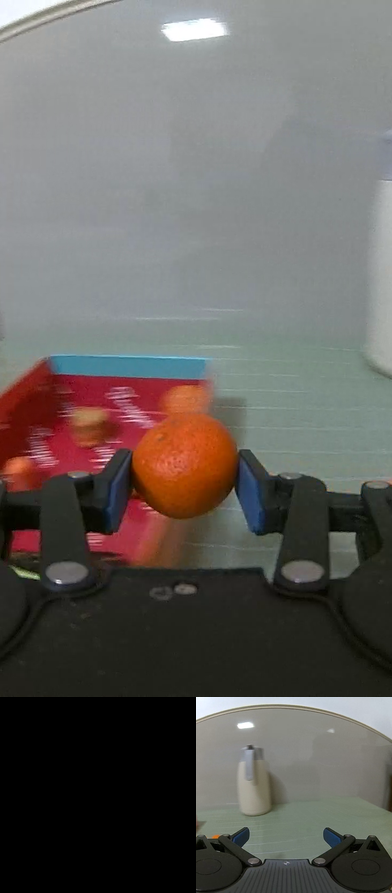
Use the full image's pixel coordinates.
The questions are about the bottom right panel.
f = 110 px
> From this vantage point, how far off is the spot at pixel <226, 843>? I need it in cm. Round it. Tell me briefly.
Measured from the camera, the spot at pixel <226, 843> is 7 cm away.
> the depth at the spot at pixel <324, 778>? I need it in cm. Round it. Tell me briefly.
In camera coordinates, the spot at pixel <324, 778> has a depth of 60 cm.
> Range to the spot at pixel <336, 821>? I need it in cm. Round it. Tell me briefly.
The spot at pixel <336, 821> is at a depth of 35 cm.
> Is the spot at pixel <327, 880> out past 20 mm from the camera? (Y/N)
Y
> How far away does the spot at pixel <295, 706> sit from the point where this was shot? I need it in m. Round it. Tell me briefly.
The z-distance from the camera to the spot at pixel <295, 706> is 0.49 m.
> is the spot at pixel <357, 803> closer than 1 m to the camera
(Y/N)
Y
